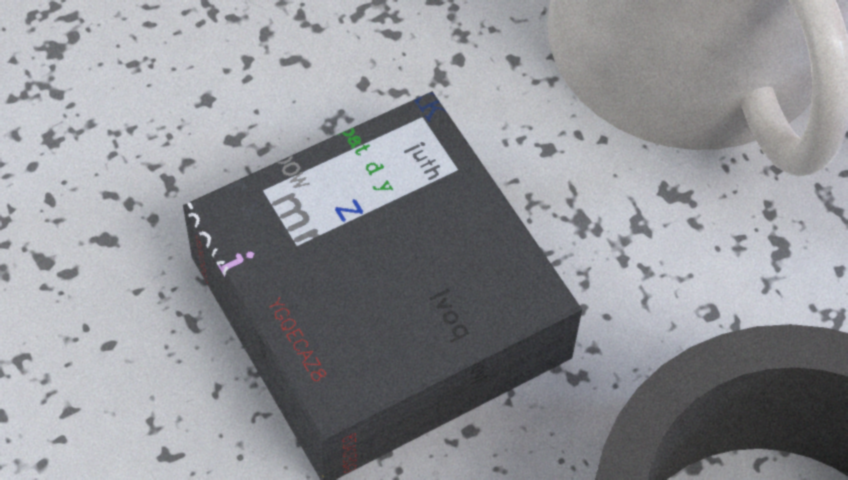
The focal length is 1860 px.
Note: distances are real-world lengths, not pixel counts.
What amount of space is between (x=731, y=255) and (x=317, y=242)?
0.387 ft

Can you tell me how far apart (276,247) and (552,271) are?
2.80 inches

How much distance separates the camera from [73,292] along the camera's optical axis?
19.88 inches

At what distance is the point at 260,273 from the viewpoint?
1.560 ft

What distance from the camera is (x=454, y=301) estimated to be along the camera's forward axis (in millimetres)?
473

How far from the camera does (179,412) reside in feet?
1.60

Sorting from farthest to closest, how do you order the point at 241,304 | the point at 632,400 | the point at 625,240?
the point at 625,240 → the point at 241,304 → the point at 632,400

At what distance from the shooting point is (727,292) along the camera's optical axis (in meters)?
0.51

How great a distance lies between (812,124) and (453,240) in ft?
0.31

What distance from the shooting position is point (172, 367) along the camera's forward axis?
0.49 metres

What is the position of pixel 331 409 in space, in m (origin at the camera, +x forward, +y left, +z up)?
(0.457, 0.023, -0.042)

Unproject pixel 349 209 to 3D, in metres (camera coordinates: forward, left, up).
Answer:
(0.486, 0.019, 0.008)

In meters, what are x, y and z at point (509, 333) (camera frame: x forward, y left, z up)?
(0.468, -0.021, -0.023)

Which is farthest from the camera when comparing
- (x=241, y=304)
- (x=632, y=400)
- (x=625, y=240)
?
(x=625, y=240)

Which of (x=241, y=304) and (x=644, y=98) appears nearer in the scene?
(x=241, y=304)

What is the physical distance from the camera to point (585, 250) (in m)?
0.52

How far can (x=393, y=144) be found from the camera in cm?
49.6

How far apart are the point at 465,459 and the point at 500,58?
128 mm

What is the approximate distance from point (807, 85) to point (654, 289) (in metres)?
0.07

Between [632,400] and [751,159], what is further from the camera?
[751,159]

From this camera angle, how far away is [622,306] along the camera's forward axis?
1.662ft

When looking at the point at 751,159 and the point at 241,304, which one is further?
the point at 751,159

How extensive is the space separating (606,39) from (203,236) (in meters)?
0.12
